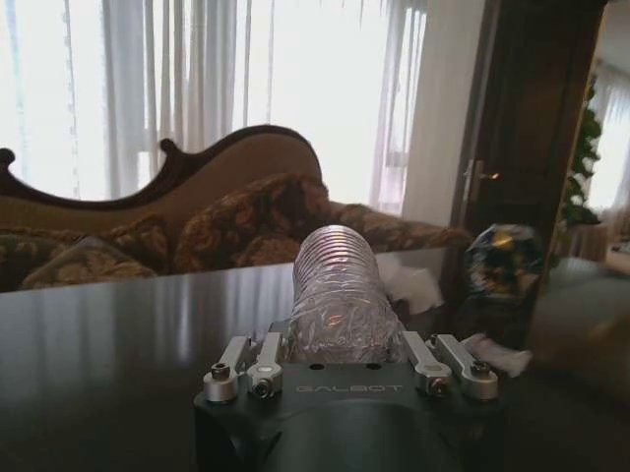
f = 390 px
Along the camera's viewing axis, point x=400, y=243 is 145 cm out.
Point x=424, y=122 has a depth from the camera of 246 cm.
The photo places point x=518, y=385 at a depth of 31 cm.
